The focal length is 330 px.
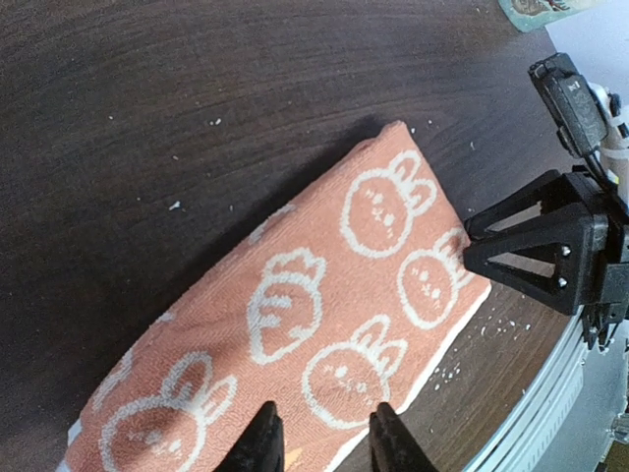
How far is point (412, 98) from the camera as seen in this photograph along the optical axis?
0.706 ft

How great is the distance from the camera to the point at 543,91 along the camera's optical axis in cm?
12.9

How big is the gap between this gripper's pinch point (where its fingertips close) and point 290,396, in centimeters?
6.0

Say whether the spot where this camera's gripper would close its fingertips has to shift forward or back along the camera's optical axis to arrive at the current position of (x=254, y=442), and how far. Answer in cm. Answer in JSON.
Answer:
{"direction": "back", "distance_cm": 2.4}

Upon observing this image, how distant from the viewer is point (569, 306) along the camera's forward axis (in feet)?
0.503

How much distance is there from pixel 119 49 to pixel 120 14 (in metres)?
0.026

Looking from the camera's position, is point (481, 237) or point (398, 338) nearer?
point (398, 338)

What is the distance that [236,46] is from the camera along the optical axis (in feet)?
0.521

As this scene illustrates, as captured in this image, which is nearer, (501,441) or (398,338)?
(398,338)

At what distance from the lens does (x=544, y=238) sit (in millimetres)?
150

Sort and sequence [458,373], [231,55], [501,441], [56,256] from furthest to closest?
[501,441] > [458,373] > [231,55] > [56,256]

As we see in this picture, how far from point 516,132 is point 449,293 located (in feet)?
0.669

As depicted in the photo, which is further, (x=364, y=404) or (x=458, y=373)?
(x=458, y=373)

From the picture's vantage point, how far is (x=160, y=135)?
0.140m

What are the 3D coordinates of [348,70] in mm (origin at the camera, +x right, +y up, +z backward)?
(16, 113, -192)

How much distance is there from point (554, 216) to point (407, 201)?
85mm

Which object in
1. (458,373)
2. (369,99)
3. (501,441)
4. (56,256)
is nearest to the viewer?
(56,256)

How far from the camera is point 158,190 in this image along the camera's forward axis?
0.140 meters

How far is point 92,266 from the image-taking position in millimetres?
124

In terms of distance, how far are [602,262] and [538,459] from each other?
1.037ft

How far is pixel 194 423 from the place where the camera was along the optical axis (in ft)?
0.392

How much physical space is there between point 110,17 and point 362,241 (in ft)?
0.622

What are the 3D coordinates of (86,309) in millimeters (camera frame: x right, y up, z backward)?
(-106, -29, -121)

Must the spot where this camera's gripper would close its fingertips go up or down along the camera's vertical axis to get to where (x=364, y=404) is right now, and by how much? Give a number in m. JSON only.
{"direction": "down", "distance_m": 0.030}

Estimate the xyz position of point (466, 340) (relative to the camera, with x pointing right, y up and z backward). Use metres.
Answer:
(0.109, -0.072, -0.228)

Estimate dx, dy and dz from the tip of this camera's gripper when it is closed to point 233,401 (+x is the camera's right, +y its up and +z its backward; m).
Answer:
(-0.041, -0.017, -0.040)
